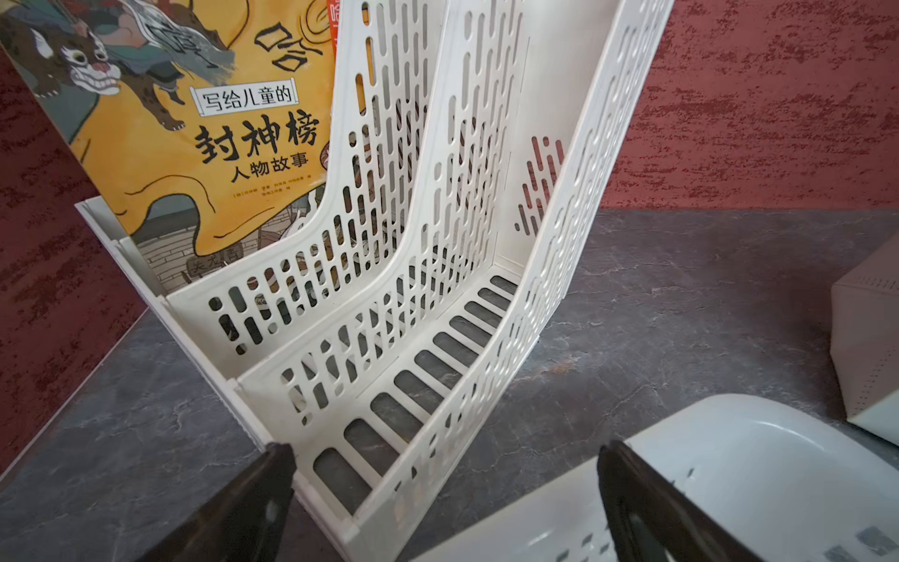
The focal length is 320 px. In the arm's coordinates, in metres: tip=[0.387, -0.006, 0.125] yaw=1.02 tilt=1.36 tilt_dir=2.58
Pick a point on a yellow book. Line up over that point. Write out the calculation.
Yellow book: at (203, 136)
Where the gripper would land: (435, 560)
Gap right in the image ≈ -0.144 m
Gap up in the image ≈ 0.151 m
Image right, in the arm's axes = (cos(yaw), sin(yaw)) = (cos(1.02), sin(1.02)) = (0.523, 0.852)
Image up, in the arm's axes = (-sin(yaw), cos(yaw)) = (-0.852, 0.523)
Move = gap right · image right + gap up · image up = -0.144 · (0.523, 0.852) + 0.151 · (-0.852, 0.523) = (-0.204, -0.044) m
Goal = tip + move = (0.387, -0.006) + (-0.204, -0.044) = (0.183, -0.050) m
Length of the move = √((-0.204)² + (-0.044)²) = 0.209 m
Lined up before the move (within 0.02 m)? 0.209 ≥ 0.02, so no
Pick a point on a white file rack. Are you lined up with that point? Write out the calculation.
White file rack: at (438, 315)
Where the gripper would land: (435, 560)
Gap right in the image ≈ -0.002 m
Gap up in the image ≈ 0.158 m
Image right, in the arm's axes = (cos(yaw), sin(yaw)) = (cos(1.02), sin(1.02)) = (0.523, 0.852)
Image up, in the arm's axes = (-sin(yaw), cos(yaw)) = (-0.852, 0.523)
Move = gap right · image right + gap up · image up = -0.002 · (0.523, 0.852) + 0.158 · (-0.852, 0.523) = (-0.136, 0.081) m
Goal = tip + move = (0.387, -0.006) + (-0.136, 0.081) = (0.251, 0.075) m
Length of the move = √((-0.136)² + 0.081²) = 0.158 m
Lined up (within 0.02 m)? 0.158 ≥ 0.02, so no
